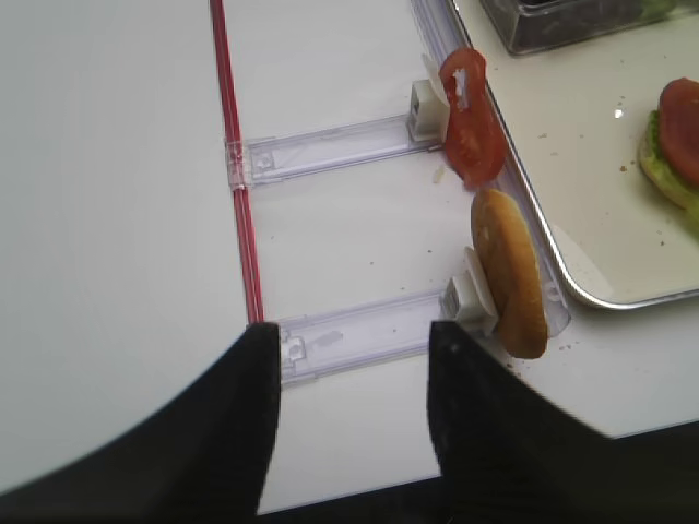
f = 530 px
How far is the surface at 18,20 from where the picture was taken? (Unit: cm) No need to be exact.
Roughly 46 centimetres.
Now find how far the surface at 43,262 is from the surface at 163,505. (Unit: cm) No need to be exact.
Roughly 35 centimetres.
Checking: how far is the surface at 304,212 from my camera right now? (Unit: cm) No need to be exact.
Roughly 36 centimetres.
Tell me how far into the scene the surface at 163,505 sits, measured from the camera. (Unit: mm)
Roughly 54 millimetres.
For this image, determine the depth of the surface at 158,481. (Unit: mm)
Roughly 60 millimetres.
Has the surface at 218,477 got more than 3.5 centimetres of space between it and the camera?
Yep.
